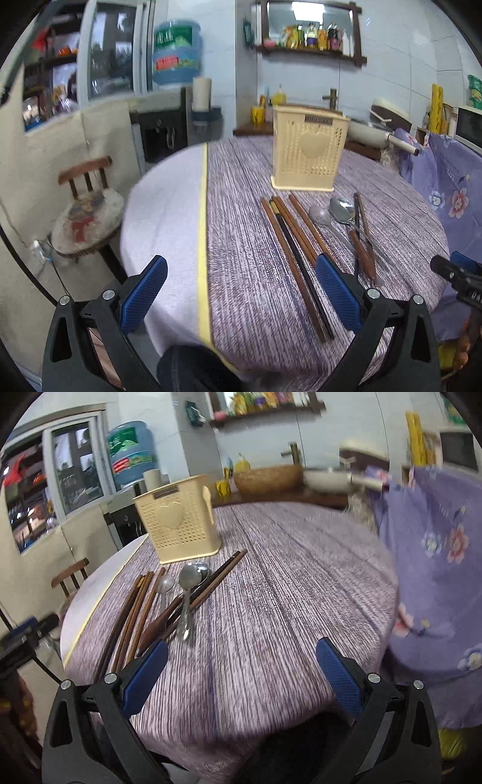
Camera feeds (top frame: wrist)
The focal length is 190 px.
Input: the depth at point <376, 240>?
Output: I'd say 22.6 centimetres.
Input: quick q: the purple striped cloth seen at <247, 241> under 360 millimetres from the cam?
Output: yes
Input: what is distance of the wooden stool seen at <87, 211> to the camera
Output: Its depth is about 46.0 centimetres.
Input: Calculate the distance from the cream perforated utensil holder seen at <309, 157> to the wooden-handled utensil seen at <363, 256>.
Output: I'd say 20.1 centimetres.
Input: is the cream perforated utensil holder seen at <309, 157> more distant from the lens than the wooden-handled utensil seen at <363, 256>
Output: yes
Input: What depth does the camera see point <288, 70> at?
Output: Its depth is about 102.7 centimetres.
